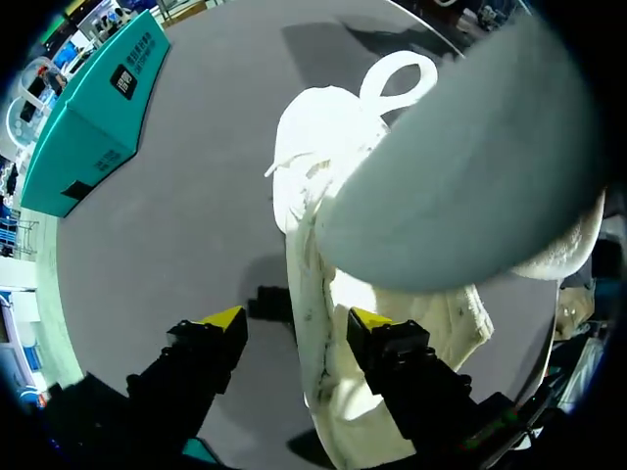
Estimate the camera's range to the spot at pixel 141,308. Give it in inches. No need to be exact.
7 inches from the camera.
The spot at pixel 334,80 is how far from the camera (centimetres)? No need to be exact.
It's about 20 centimetres away.
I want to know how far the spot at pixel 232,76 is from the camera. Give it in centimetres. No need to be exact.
21 centimetres.
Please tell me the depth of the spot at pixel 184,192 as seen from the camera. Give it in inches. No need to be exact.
Approximately 7 inches.
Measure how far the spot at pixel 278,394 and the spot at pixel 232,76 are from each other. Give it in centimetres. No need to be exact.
My estimate is 37 centimetres.
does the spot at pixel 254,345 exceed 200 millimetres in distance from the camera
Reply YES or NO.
NO
